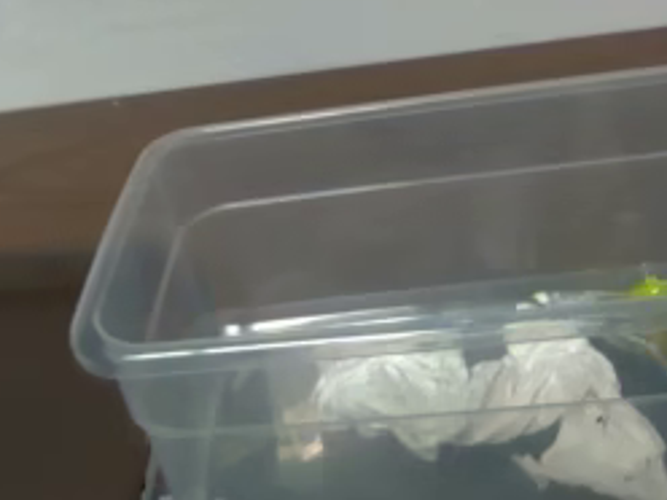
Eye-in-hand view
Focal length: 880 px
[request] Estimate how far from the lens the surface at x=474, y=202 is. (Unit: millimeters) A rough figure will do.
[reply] 346 millimetres.
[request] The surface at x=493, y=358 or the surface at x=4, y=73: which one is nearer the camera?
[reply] The surface at x=493, y=358.
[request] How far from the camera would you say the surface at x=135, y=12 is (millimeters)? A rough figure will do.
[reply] 590 millimetres.
